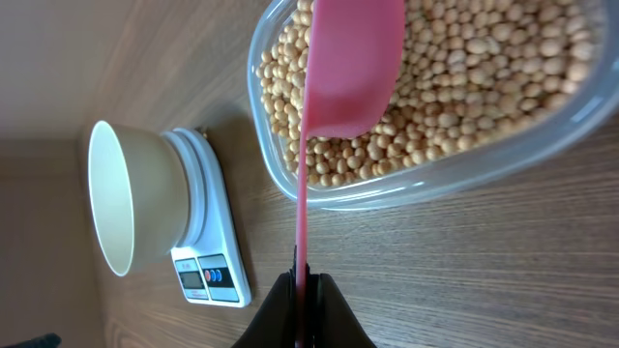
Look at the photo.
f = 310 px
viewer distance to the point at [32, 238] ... 88cm.
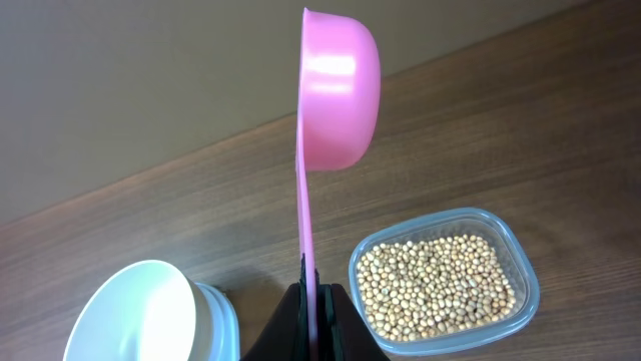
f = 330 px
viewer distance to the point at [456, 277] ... 32cm.
